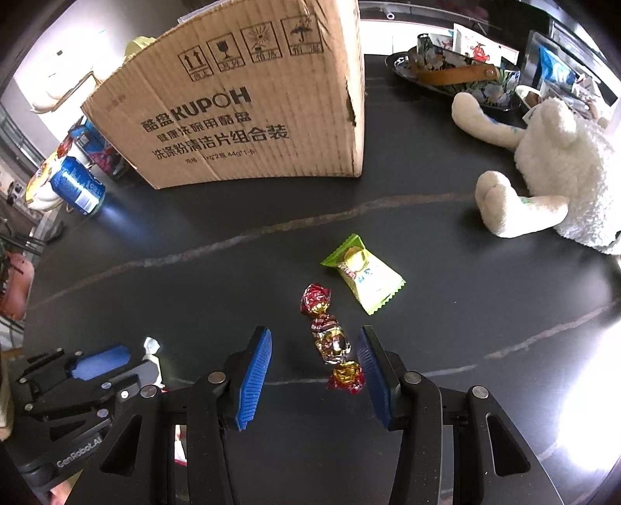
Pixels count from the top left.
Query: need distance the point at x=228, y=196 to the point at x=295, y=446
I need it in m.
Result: Estimated: 0.205 m.
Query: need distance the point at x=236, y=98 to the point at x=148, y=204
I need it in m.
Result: Estimated: 0.189 m.
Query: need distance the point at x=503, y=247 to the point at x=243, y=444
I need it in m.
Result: Estimated: 0.234 m.
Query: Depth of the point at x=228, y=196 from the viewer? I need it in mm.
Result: Around 201 mm.
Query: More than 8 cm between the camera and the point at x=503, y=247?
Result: Yes.
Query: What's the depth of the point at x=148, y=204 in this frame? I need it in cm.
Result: 22.8 cm.
